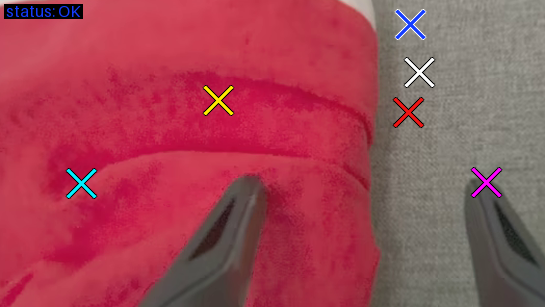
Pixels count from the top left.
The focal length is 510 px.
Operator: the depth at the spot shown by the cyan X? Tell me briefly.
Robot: It's about 13.0 cm away.
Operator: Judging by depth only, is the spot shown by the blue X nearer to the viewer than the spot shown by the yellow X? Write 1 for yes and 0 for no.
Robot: 0
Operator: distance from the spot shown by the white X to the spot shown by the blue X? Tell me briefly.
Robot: They're about 1.7 cm apart.
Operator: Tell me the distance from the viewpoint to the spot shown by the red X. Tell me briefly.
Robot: Somewhere near 13.5 cm.
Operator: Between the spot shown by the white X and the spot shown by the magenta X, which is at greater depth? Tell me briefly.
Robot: The spot shown by the white X, I'd say.
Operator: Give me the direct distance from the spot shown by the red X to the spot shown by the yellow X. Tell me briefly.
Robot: Just about 5.1 cm.
